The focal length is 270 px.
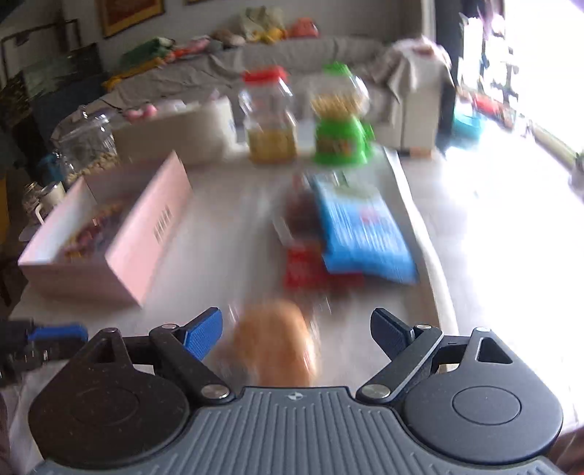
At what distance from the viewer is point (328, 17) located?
152.3cm

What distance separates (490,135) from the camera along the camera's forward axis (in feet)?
6.270

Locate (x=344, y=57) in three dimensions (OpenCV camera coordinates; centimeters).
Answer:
(35.5, -136.6, 159.3)

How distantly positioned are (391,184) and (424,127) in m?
1.371

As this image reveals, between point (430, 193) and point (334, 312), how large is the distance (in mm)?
1263

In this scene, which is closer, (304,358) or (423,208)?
(304,358)

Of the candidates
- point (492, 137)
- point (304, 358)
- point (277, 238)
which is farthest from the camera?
point (492, 137)

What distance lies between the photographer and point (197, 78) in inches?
67.71

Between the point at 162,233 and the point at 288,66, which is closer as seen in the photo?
the point at 162,233

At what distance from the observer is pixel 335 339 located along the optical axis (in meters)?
0.200

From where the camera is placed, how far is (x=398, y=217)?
288 millimetres

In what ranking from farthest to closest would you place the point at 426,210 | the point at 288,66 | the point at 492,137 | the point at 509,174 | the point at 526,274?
the point at 492,137
the point at 288,66
the point at 509,174
the point at 426,210
the point at 526,274

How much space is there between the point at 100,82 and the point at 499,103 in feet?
14.312

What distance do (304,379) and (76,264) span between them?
0.716 ft

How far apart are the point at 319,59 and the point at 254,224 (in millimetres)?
1884

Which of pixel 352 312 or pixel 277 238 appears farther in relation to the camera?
pixel 277 238

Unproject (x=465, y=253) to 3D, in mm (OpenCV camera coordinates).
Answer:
(685, 28, 942)

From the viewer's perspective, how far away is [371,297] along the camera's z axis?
22.3 centimetres

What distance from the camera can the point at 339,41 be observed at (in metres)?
1.530

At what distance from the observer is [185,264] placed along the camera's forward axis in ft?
0.893

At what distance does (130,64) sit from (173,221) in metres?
2.320

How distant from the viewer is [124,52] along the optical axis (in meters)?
1.636

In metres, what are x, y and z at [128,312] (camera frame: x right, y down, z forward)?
(-0.167, 0.066, 0.230)
